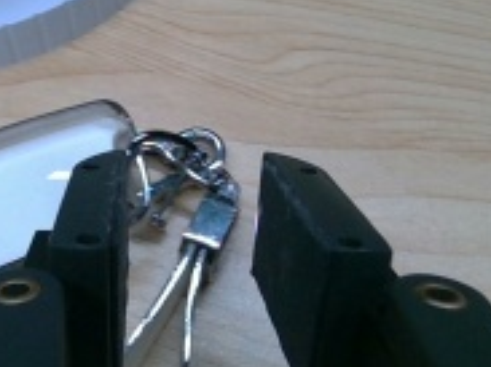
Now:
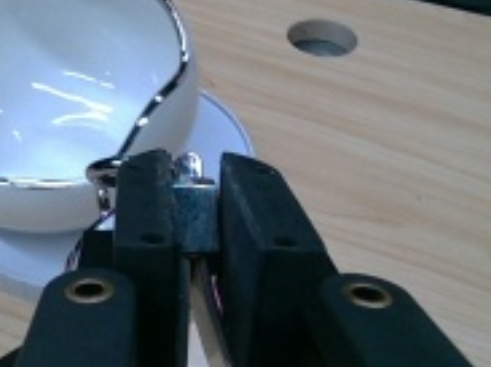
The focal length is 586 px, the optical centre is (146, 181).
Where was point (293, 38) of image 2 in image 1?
out of view
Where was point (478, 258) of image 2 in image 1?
out of view
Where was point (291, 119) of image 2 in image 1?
out of view
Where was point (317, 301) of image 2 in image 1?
on the gripper
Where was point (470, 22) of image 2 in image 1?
out of view
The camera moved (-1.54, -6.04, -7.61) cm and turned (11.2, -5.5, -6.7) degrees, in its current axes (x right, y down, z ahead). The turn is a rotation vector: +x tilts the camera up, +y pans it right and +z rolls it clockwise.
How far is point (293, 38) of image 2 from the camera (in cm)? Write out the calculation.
Same point in image 1: out of view, so can't triangulate
Estimated depth ≈ 43.6 cm
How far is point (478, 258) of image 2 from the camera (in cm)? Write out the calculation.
Same point in image 1: out of view, so can't triangulate
Estimated depth ≈ 28.1 cm
